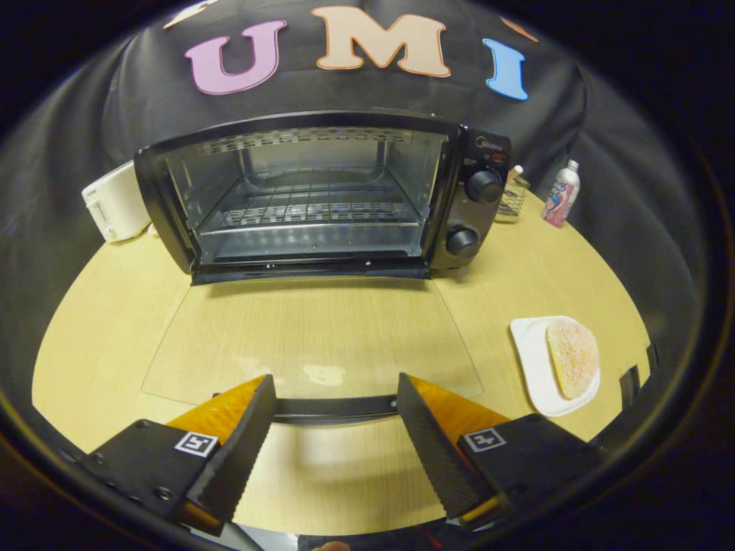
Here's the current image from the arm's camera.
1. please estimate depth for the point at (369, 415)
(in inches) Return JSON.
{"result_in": 6.0}
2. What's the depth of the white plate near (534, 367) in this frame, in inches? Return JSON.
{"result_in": 8.0}
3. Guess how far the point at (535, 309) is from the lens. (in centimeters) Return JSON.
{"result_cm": 28.3}
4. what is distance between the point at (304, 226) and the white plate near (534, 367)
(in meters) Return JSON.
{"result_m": 0.303}
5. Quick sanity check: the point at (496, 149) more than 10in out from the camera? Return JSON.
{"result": false}
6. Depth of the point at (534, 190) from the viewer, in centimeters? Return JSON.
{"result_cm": 75.7}
